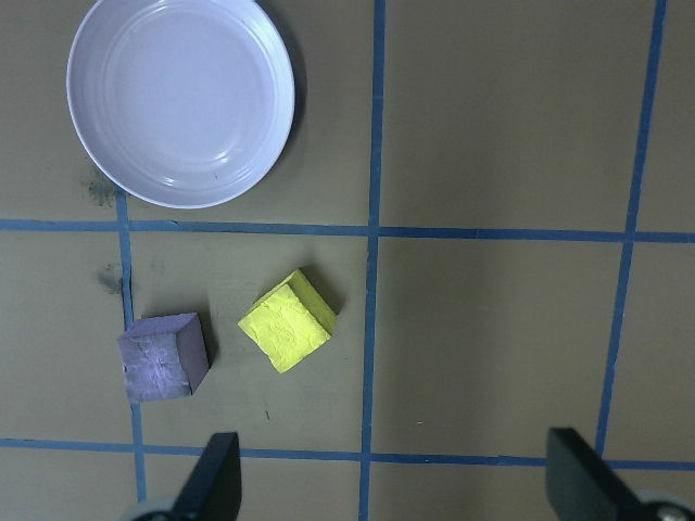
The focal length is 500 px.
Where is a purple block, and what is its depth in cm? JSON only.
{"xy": [163, 347], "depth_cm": 44.5}
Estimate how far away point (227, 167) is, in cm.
46.5
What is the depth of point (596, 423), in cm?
51.0
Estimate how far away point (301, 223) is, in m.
0.48
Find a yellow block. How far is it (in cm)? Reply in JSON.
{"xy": [290, 320], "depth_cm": 43.6}
